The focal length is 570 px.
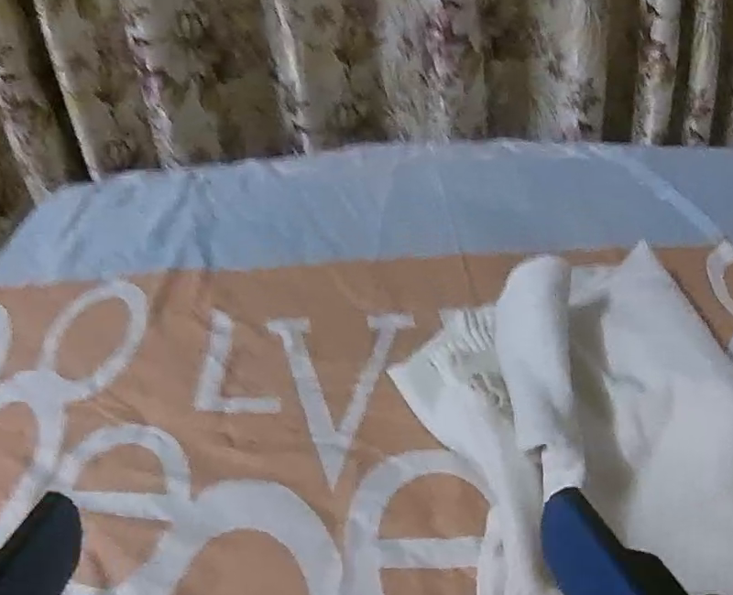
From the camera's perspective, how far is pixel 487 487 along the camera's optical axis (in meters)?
0.32

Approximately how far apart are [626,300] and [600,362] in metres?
0.07

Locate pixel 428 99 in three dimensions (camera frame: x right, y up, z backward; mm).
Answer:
(98, 302, -822)

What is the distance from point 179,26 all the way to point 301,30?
0.18 m

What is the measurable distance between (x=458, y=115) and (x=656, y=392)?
61.5cm

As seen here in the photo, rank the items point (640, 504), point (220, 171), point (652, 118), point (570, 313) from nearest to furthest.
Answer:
point (640, 504) < point (570, 313) < point (220, 171) < point (652, 118)

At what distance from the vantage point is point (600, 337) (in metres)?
0.34

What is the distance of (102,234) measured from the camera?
585 mm

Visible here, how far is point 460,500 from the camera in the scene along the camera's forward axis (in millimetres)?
311

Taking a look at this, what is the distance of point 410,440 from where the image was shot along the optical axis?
34.8 centimetres

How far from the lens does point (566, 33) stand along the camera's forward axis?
743 mm

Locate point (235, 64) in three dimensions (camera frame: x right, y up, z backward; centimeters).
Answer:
(-20.7, 38.8, -85.7)

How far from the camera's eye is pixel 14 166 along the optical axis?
3.000ft

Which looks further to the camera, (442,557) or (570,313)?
(570,313)

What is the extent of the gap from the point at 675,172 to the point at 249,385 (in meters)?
0.56

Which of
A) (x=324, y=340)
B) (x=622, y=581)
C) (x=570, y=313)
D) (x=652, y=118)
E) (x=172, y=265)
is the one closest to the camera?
(x=622, y=581)

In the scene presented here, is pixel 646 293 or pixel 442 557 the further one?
pixel 646 293

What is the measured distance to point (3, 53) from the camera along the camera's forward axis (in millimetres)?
692

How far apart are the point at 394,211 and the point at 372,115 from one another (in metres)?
0.43

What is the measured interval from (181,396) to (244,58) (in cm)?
66.5

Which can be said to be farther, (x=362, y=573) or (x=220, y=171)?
(x=220, y=171)

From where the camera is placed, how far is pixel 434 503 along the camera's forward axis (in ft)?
1.02

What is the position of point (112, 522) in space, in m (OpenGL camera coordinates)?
(-0.155, -0.139, -0.303)
